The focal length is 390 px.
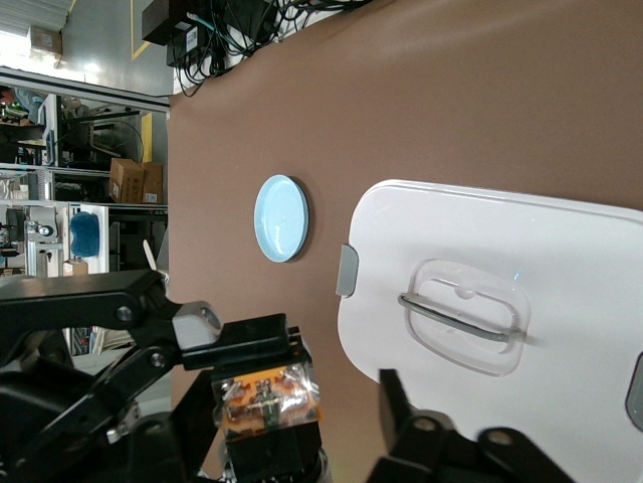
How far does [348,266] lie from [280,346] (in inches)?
13.36

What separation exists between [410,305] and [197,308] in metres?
0.270

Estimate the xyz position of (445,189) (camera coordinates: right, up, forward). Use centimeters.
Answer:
(12.2, 5.4, 39.1)

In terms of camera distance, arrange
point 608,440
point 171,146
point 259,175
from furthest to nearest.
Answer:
point 171,146
point 259,175
point 608,440

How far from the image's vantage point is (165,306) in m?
0.147

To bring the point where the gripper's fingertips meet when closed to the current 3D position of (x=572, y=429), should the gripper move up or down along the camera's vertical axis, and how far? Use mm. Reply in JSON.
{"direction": "down", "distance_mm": 86}

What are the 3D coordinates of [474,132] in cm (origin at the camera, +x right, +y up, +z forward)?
(20.2, 14.8, 51.8)

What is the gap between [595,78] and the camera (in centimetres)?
41.5

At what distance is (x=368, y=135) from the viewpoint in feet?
2.166

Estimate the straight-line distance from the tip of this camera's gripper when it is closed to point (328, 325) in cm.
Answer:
59.1

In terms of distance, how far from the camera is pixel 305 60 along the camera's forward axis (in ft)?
2.548

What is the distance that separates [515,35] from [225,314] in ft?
2.930

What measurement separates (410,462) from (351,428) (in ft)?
2.239

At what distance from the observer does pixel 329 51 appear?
28.58 inches

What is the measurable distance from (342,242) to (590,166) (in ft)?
1.304

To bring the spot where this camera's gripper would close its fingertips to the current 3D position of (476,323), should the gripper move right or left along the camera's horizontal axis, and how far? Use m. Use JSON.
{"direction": "right", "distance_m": 0.153}

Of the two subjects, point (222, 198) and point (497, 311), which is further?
point (222, 198)

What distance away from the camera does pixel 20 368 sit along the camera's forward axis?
0.142m

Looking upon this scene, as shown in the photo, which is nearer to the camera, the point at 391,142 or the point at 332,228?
the point at 391,142

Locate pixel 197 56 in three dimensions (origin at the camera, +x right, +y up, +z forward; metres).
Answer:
(-0.350, 0.515, 1.068)

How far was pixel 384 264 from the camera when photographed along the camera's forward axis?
443 mm

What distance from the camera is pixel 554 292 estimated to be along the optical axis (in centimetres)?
31.0

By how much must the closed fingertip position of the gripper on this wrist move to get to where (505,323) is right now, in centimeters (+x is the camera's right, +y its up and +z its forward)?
(17.0, -1.1, 17.5)

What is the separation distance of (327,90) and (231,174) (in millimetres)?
390

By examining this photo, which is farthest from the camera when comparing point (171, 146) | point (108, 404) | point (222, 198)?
point (171, 146)

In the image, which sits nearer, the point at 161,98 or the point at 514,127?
the point at 514,127

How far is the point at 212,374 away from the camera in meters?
0.141
